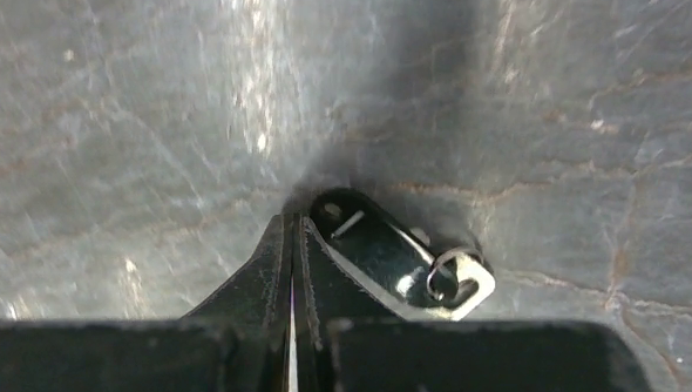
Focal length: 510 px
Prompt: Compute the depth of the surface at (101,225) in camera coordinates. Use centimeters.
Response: 16.4 centimeters.

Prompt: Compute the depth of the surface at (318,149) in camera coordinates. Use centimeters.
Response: 13.9 centimeters.

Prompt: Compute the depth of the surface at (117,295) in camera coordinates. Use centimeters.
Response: 17.9 centimeters.

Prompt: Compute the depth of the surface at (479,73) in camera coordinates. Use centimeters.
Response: 12.4 centimeters.

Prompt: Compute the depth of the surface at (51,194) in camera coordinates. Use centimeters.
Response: 16.1 centimeters.

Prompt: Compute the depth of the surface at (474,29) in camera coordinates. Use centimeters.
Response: 11.9 centimeters.

